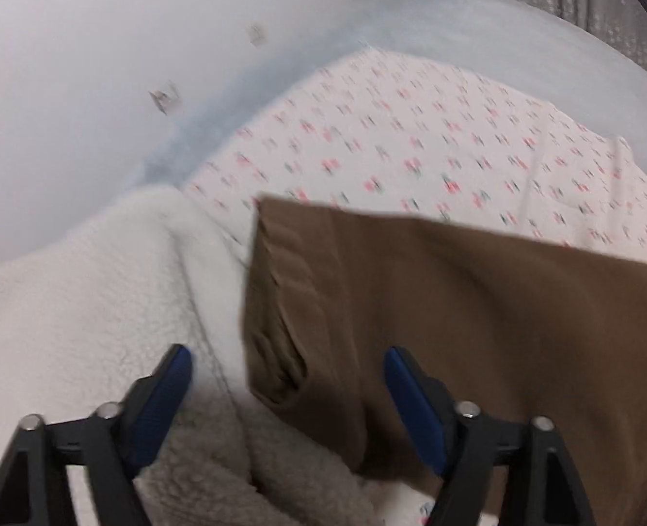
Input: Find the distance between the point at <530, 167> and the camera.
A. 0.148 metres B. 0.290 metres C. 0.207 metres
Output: C
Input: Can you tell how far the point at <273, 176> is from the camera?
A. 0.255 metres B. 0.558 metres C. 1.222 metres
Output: A
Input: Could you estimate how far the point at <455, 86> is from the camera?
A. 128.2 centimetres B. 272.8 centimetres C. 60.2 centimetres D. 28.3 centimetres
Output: D
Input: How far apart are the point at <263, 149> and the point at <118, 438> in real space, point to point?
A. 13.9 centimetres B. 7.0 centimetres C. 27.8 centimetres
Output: C
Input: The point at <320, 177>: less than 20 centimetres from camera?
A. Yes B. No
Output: B
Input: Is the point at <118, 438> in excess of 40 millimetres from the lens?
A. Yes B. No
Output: A
